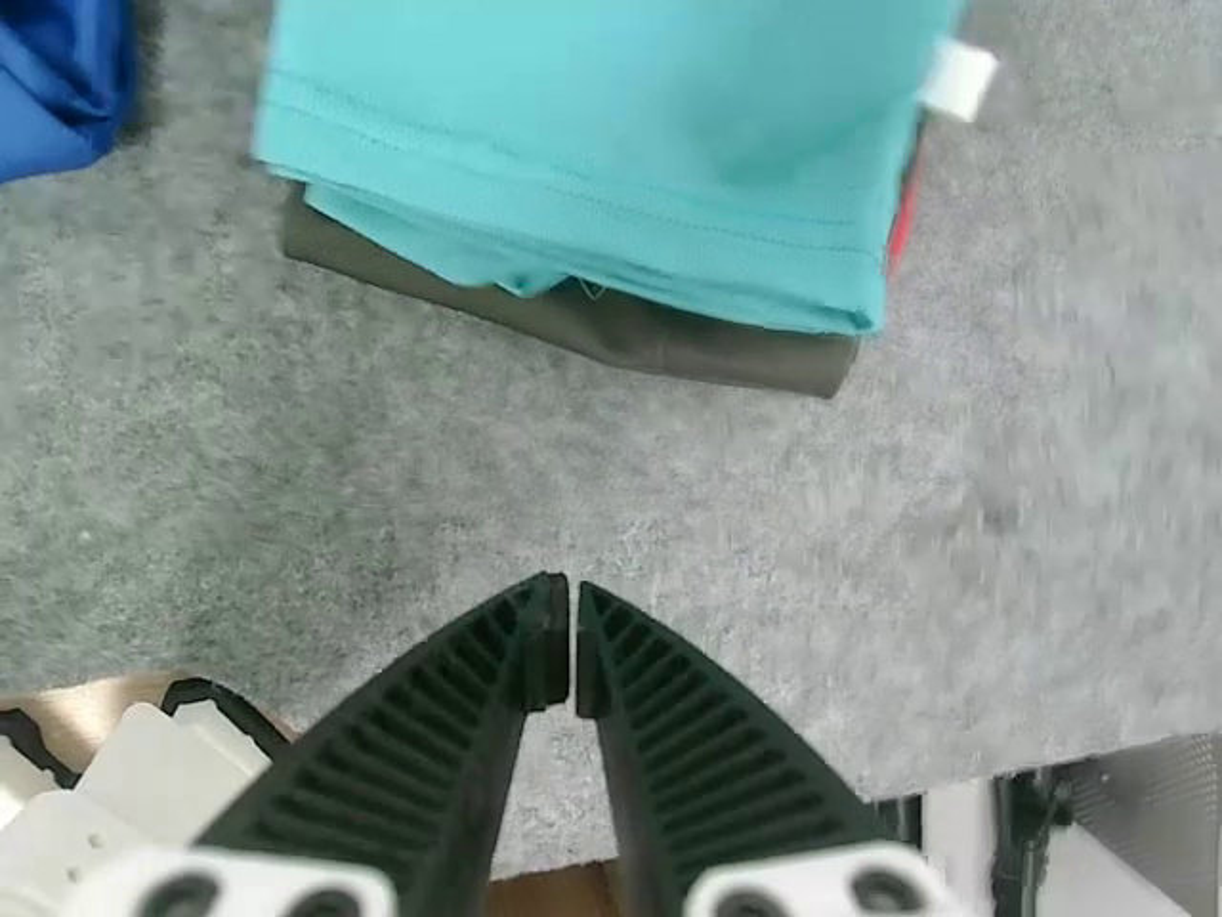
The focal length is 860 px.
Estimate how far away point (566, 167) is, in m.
0.192
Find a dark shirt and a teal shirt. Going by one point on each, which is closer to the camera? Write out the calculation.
Dark shirt: pixel (575, 325), depth ≈ 22.7 cm
Teal shirt: pixel (594, 115), depth ≈ 19.0 cm
Compare the depths: 19.0 < 22.7
Answer: teal shirt
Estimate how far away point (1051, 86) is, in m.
0.265
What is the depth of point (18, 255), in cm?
21.9
